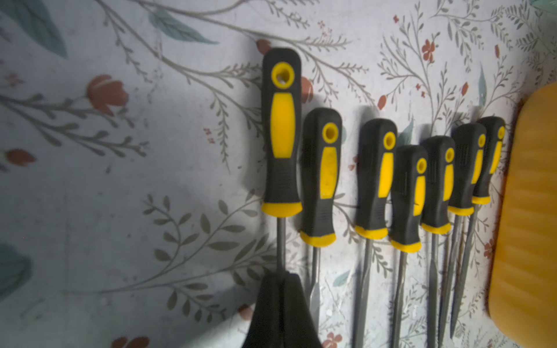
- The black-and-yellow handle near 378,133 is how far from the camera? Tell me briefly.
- The distance between the lens and the black-and-yellow handle near 378,133 is 9.9 centimeters.
